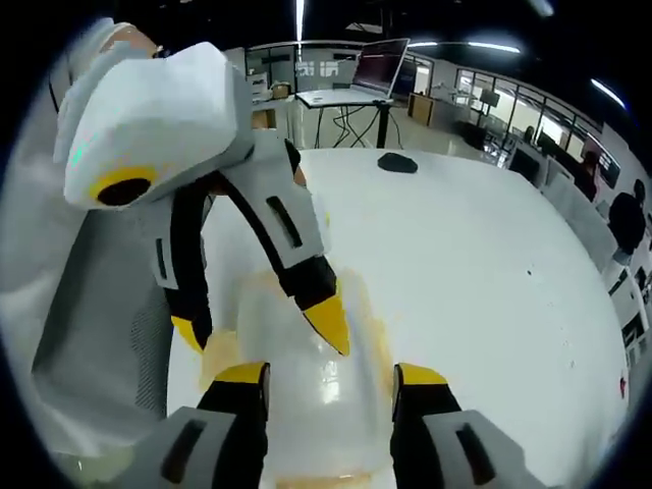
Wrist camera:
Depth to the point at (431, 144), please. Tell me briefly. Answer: 282.7cm.
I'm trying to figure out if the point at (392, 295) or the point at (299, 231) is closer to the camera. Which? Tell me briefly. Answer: The nearer one is the point at (299, 231).
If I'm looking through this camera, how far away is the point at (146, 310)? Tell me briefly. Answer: About 21.4cm from the camera.
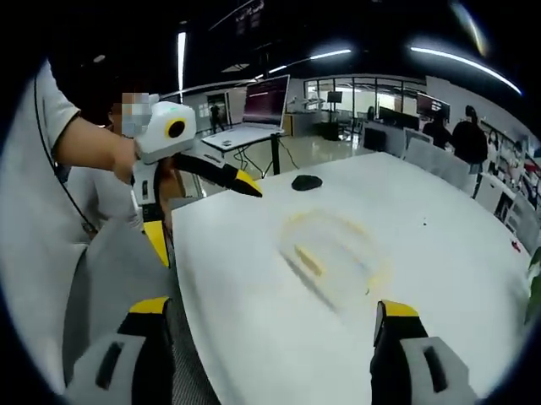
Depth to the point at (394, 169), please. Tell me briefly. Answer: 67.8cm.
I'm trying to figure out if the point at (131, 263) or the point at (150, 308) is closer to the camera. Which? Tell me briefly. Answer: The nearer one is the point at (150, 308).
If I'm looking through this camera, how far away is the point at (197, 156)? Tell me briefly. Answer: About 22.5cm from the camera.
